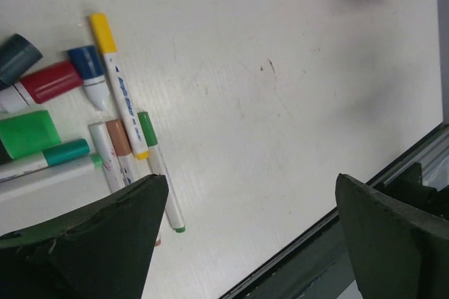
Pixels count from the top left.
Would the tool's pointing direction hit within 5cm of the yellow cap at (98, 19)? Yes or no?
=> No.
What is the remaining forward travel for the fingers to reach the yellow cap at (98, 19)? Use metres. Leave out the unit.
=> 0.136
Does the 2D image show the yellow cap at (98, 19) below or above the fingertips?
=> Above.
